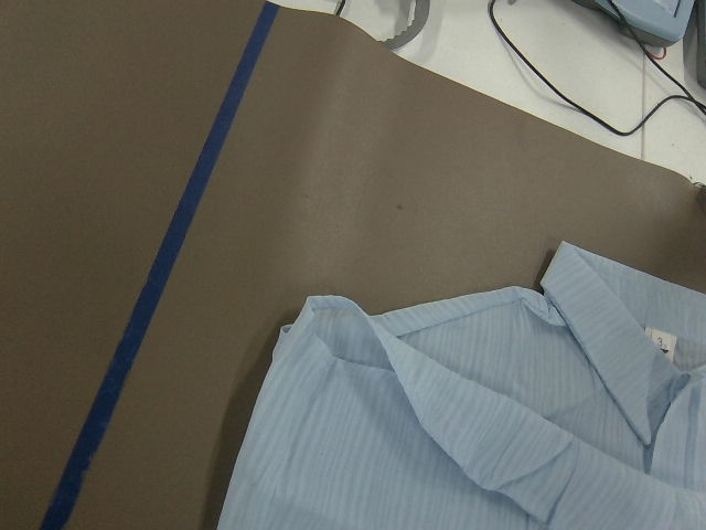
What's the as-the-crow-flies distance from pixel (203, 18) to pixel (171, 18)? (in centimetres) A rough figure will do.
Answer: 2 centimetres
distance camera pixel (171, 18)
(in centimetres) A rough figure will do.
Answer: 32 centimetres
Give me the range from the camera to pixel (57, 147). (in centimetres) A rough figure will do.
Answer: 28 centimetres
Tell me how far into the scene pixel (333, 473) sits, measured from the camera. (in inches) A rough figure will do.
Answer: 10 inches
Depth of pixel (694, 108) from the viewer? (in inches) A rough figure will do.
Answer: 24 inches
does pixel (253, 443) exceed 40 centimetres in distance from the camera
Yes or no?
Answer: No
